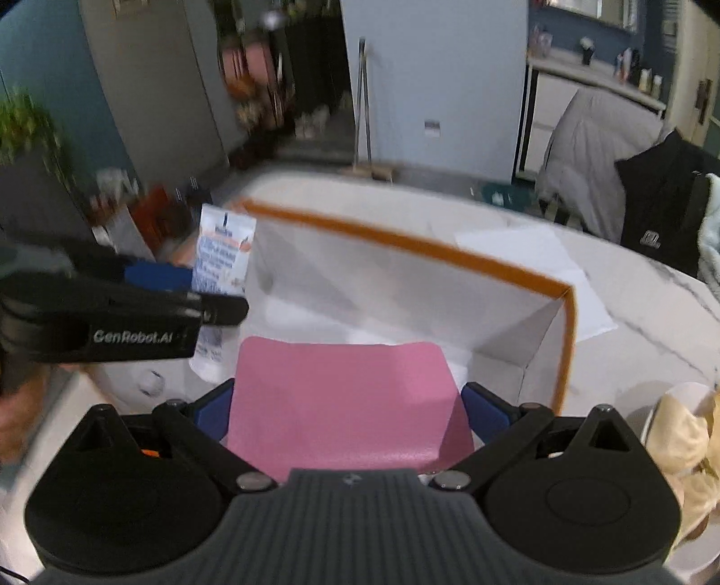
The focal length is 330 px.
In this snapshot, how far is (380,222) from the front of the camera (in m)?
0.400

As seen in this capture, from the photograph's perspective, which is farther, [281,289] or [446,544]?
[281,289]

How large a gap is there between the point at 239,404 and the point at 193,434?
0.045 m

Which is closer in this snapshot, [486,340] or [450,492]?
[450,492]

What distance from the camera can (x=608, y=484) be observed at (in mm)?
46

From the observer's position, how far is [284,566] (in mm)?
35

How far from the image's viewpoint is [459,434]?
0.380ft

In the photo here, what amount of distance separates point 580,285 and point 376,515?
1.280 ft

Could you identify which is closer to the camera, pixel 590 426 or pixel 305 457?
pixel 590 426

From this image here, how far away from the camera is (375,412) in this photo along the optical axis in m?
0.118

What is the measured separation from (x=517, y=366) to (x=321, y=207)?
1.026 feet

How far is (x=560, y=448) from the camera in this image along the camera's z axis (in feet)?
0.262

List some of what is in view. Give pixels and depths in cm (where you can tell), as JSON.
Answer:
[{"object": "pink block", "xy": [346, 405]}, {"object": "orange-rimmed box", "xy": [405, 245], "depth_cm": 23.9}]

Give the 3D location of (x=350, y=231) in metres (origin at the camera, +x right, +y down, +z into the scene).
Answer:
(-0.012, -0.062, 0.255)

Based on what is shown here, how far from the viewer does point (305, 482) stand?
0.055 m

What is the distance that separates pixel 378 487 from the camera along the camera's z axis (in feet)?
0.176

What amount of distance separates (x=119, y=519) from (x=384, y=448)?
0.088 metres

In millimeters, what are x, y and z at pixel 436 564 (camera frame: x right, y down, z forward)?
(10, 35, 36)
